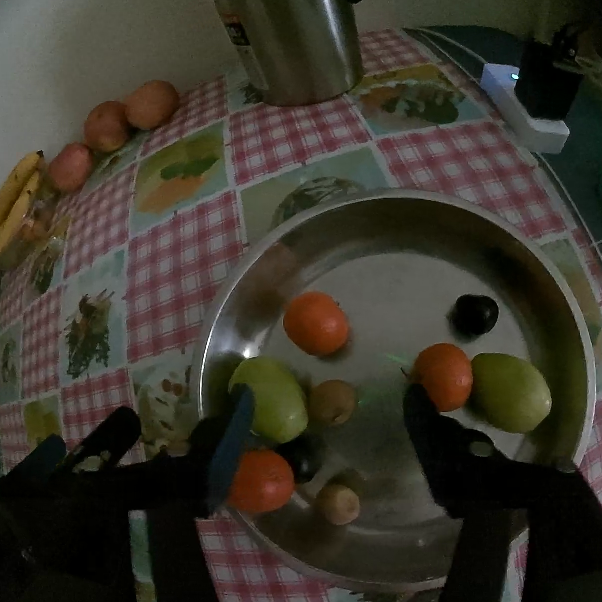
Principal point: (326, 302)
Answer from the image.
> From the gripper camera's point of view, where exactly is the white power strip? Please answer with x, y, z in metres using the axes x right, y up, z backward.
(0.188, 0.153, -0.184)
